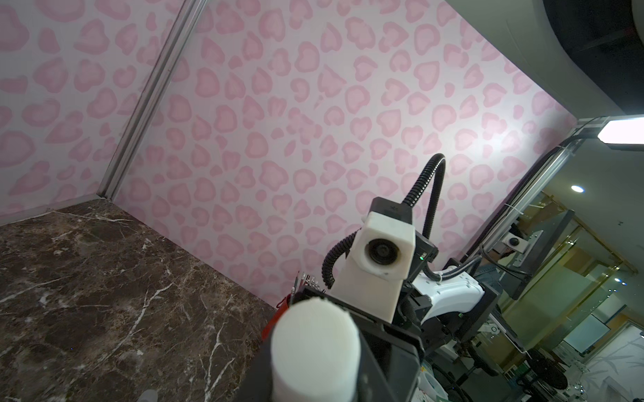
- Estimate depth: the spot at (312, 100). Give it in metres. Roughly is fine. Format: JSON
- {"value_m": 0.66}
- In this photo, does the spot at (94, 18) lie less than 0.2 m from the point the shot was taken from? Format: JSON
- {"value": false}
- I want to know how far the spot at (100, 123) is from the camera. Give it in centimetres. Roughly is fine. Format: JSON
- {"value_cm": 54}
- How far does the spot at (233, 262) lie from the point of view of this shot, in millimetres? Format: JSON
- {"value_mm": 753}
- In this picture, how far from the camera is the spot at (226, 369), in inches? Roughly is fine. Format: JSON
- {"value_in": 3}
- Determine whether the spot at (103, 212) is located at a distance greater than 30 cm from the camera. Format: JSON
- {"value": true}
